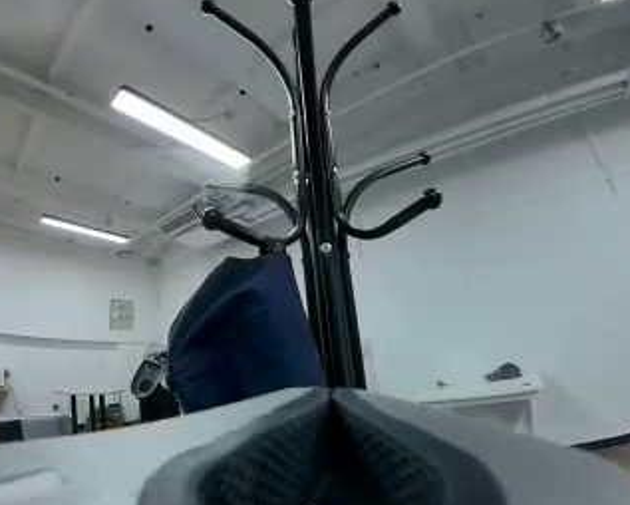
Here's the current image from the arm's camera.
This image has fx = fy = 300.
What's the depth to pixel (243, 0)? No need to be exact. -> 199 centimeters
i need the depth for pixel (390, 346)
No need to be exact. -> 285 centimeters
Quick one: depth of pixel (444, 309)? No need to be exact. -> 262 centimeters
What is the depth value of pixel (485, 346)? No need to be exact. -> 233 centimeters
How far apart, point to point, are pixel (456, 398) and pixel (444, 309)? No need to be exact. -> 88 centimeters
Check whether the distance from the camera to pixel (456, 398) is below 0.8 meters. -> no
